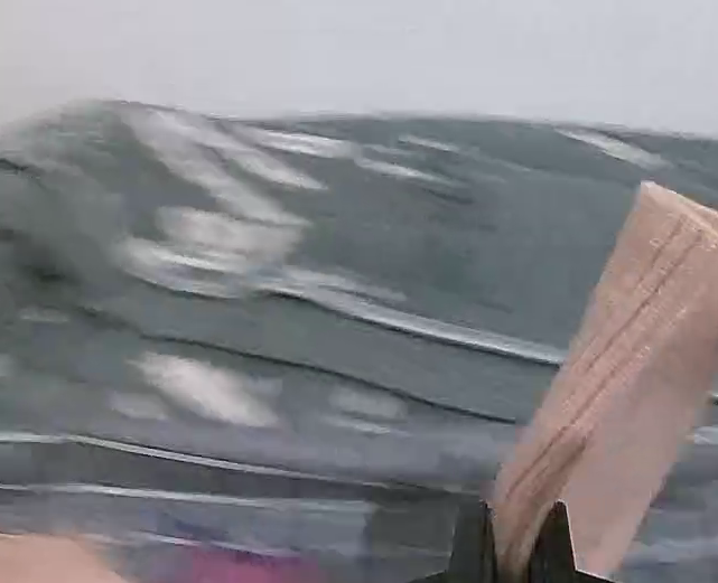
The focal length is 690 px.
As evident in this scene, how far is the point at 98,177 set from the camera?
0.459 meters

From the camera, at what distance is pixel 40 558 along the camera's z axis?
0.351 metres

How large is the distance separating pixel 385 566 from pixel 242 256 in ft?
0.728

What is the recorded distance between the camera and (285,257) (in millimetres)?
455

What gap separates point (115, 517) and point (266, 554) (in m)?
0.100

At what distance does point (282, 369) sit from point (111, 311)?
0.124 m

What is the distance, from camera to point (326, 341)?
0.419 meters

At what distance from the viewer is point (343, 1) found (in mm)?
701

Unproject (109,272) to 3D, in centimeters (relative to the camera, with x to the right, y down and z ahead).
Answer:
(-16.6, -1.5, 43.7)

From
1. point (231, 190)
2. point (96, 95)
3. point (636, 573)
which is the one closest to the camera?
point (636, 573)

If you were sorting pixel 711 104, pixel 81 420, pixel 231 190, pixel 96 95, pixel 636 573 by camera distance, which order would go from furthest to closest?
pixel 96 95, pixel 711 104, pixel 231 190, pixel 81 420, pixel 636 573

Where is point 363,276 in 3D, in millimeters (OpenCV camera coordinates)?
(3, -9, 439)

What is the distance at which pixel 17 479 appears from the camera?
402mm

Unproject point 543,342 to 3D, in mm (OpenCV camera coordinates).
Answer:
(109, 30, 399)

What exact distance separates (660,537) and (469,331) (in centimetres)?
17.5

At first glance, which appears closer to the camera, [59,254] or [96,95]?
[59,254]

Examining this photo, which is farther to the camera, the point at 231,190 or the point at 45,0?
the point at 45,0

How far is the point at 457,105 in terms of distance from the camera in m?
0.722

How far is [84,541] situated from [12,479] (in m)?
0.076

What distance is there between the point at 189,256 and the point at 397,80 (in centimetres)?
36.2

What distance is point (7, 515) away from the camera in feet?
1.301

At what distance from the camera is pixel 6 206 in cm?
42.3

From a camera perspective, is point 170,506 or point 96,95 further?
point 96,95
